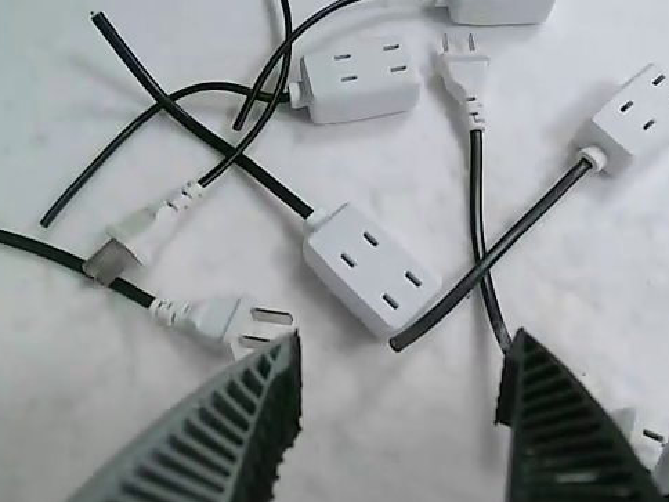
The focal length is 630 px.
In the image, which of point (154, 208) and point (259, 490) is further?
point (154, 208)

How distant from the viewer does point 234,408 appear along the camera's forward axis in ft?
0.341

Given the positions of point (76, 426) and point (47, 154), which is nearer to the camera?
point (76, 426)

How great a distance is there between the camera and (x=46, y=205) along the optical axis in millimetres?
228

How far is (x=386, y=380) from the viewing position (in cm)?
20.8

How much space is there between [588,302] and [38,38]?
235 millimetres

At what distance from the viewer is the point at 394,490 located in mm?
199

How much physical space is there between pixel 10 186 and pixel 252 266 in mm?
96

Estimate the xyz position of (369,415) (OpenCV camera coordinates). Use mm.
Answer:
(11, 53, 205)

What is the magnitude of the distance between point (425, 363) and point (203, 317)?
74 millimetres

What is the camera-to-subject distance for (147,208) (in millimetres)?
217

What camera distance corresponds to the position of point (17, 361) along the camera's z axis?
0.208m

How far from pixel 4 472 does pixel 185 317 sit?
0.236 ft

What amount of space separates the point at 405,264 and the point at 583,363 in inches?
2.69

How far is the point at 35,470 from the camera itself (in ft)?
0.649

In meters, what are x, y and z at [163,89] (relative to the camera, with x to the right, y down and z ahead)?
(-0.069, -0.065, 0.250)

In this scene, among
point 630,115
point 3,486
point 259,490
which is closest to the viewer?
point 259,490

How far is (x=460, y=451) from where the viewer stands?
0.203 m

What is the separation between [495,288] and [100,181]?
0.148 meters

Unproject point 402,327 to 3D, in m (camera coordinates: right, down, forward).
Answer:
(0.022, 0.024, 0.204)

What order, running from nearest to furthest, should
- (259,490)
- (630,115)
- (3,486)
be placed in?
(259,490) < (3,486) < (630,115)

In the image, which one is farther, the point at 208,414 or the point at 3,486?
the point at 3,486

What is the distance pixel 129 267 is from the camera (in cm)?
21.9
